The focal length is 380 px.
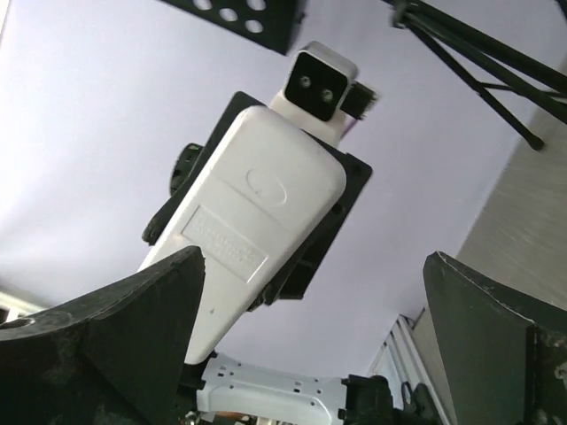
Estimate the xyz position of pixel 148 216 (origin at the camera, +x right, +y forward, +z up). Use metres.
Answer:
(-0.259, 0.770, -0.008)

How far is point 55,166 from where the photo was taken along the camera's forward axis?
76.3 centimetres

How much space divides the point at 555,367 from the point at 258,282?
13.4cm

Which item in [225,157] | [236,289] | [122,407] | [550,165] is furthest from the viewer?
[550,165]

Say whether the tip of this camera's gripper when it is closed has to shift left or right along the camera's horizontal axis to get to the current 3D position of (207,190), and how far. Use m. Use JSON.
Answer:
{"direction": "left", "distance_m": 0.044}

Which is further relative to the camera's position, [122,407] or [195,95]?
[195,95]

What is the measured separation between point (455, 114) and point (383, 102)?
0.14m

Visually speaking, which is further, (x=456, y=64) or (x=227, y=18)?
(x=227, y=18)

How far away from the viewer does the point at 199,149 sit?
357 mm

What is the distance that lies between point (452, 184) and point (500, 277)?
0.851 ft

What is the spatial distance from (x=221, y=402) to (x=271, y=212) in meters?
0.42

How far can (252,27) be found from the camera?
0.60 meters

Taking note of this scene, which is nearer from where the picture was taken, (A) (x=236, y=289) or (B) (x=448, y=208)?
(A) (x=236, y=289)

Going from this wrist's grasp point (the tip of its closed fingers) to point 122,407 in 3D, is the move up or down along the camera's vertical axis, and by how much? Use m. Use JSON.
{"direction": "down", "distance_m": 0.028}

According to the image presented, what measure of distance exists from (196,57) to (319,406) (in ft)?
2.01

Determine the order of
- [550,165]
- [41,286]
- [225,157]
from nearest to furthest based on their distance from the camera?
[225,157]
[550,165]
[41,286]

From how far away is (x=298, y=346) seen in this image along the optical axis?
0.85m

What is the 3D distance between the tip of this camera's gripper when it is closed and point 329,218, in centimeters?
9.6

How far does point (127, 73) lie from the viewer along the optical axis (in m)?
0.72

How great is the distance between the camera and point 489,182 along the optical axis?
67.0 centimetres

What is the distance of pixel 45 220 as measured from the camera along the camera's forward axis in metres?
0.78

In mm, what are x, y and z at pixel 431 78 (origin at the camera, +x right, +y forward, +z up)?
(279, 695, 253)

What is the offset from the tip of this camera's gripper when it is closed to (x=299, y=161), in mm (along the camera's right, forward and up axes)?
(-5, 8, 38)

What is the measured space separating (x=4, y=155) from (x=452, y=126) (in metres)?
0.85

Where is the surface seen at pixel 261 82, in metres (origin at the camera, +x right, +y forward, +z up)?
(-0.038, 0.713, 0.239)

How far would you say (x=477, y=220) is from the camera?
663 millimetres

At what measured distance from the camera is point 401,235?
30.38 inches
